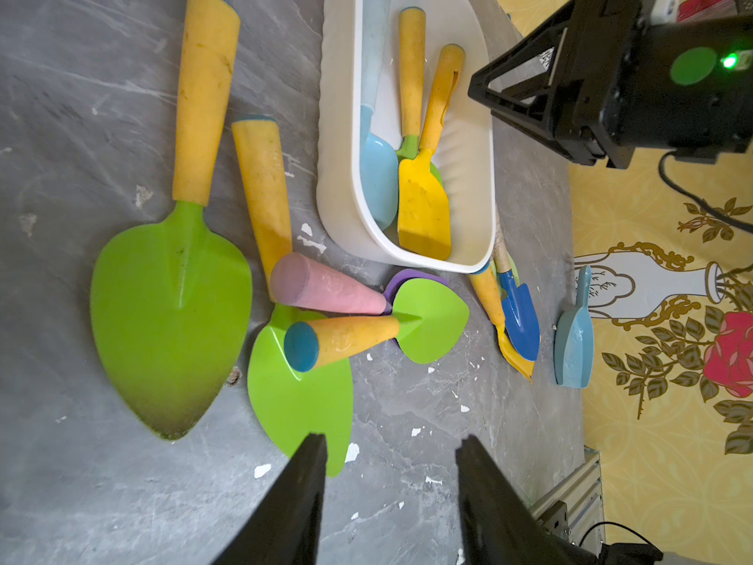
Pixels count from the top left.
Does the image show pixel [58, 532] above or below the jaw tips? below
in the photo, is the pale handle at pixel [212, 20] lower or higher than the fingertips higher
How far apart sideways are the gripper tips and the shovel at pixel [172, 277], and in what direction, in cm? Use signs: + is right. -11.5
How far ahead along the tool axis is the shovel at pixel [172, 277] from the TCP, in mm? 89
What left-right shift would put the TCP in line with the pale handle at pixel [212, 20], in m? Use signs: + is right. -0.088
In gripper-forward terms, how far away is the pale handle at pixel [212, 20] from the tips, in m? 0.138
